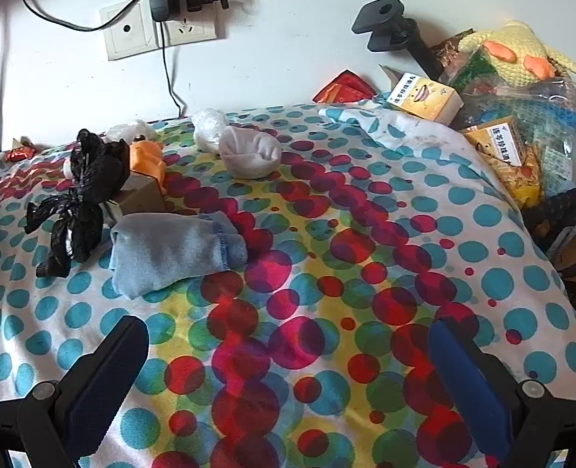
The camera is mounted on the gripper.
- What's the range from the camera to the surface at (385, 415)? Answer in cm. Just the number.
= 15.0
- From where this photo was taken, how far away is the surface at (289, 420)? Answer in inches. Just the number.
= 6.0
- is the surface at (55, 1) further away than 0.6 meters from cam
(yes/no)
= No.
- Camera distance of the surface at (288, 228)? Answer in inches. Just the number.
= 10.2
